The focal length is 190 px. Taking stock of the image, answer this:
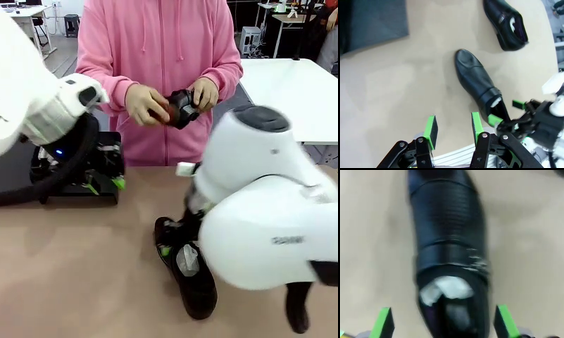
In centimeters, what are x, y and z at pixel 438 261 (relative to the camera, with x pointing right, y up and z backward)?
(-1.2, -0.6, -17.3)

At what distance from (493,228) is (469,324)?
0.422ft

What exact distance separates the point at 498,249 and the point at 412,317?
16.9 centimetres

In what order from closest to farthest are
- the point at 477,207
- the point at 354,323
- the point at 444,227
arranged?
the point at 444,227 < the point at 477,207 < the point at 354,323

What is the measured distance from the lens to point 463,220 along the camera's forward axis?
0.629 ft

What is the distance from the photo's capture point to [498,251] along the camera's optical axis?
0.820ft

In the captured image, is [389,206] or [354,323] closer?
[389,206]

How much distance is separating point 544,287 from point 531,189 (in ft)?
0.452

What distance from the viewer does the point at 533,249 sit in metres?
0.242

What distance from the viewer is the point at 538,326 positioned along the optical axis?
10.29 inches

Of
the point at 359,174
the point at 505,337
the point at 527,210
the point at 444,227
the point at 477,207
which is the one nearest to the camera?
the point at 505,337

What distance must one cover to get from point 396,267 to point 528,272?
0.190m

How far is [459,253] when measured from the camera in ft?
0.579

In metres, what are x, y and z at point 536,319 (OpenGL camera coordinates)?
(0.131, -0.099, -0.259)

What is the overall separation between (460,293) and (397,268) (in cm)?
13.5

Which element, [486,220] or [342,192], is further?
[342,192]

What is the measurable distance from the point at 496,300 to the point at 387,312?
17.7 centimetres

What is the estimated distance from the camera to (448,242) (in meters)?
0.180

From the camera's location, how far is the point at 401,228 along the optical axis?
0.262 metres

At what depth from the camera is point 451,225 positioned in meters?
0.186

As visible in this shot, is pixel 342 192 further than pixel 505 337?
Yes

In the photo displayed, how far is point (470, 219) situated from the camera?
0.198 m

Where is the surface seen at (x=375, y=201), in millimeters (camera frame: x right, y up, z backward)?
(-113, 79, -260)
